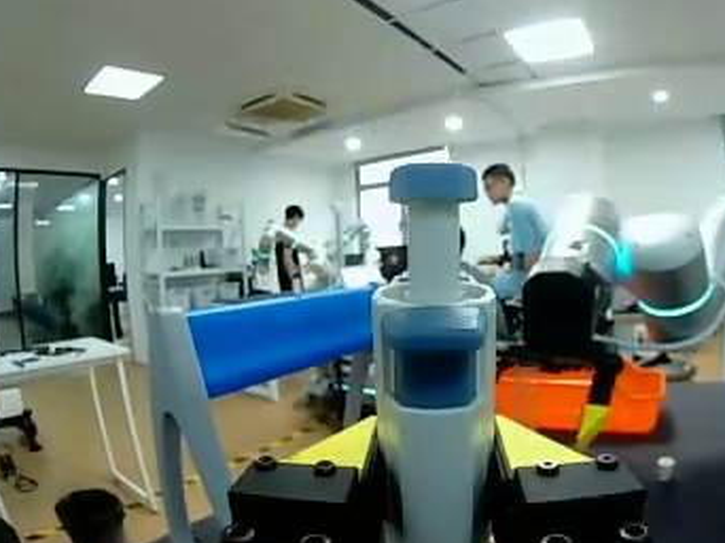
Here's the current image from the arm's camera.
Input: What's the camera's distance to the pipette at column 431, row 510 in m?
Output: Roughly 0.09 m.
Input: Depth estimate for point column 494, row 58, please. Use m.
Output: 3.34 m from the camera.
Input: Tell me the distance between the camera and point column 51, row 346. Use m.
Output: Close to 1.61 m.
Input: dist the pipette at column 431, row 510 to point column 494, row 58 in m?
Output: About 3.88 m, straight-line.
